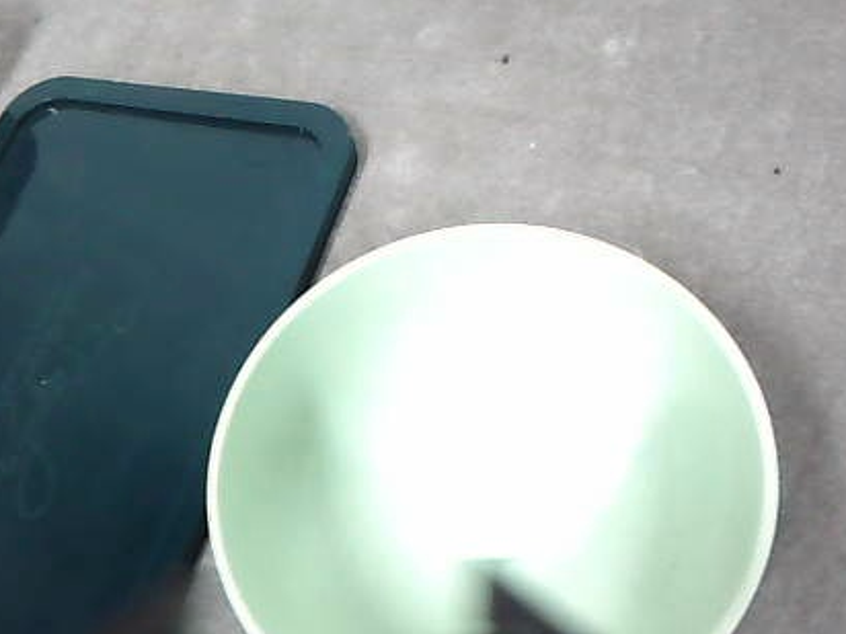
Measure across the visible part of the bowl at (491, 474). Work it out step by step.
Actual span ≈ 13.5 cm
Edges: (223, 584), (758, 385)
Apparent span = √((758 - 223)² + (584 - 385)²) = 571 px
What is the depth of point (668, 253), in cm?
30.0
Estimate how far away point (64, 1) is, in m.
0.435
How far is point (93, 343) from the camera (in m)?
0.336
